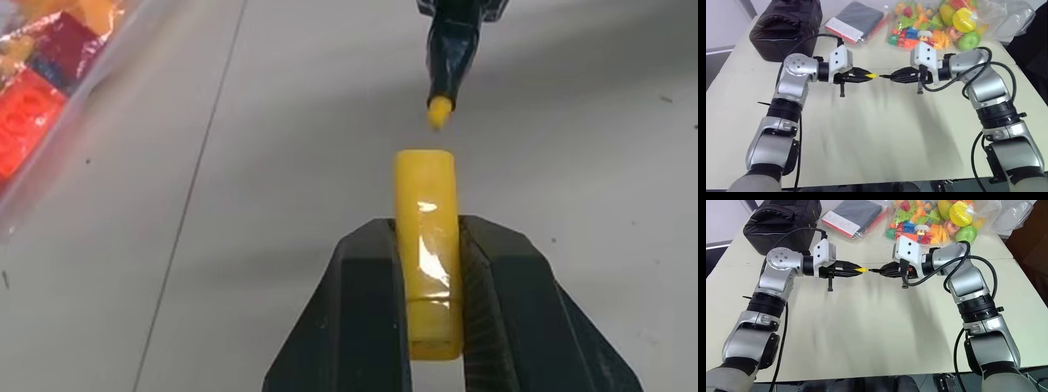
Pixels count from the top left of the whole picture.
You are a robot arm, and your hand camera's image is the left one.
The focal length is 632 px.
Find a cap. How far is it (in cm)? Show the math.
Location: (429, 236)
Edges: (423, 151), (433, 361)
Apparent span = sqrt((433 - 423)**2 + (361 - 151)**2) = 210 px
True span ~ 3.2 cm
Distance = focal length * true span / apparent span = 632 * 3.2 / 210 = 9.6 cm
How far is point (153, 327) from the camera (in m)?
0.254
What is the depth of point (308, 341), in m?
0.071
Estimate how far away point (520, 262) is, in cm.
7.9
